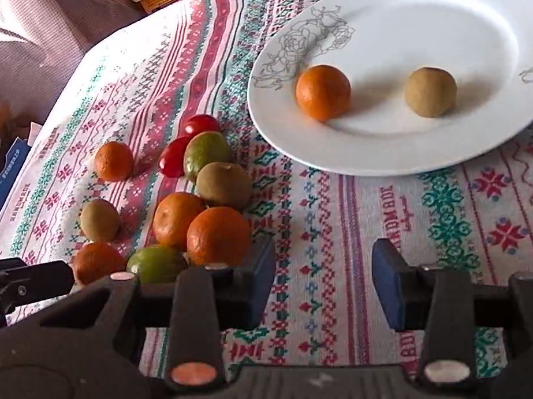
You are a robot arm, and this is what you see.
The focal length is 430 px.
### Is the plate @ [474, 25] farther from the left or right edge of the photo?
left

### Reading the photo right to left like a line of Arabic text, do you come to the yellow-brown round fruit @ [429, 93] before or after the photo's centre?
before

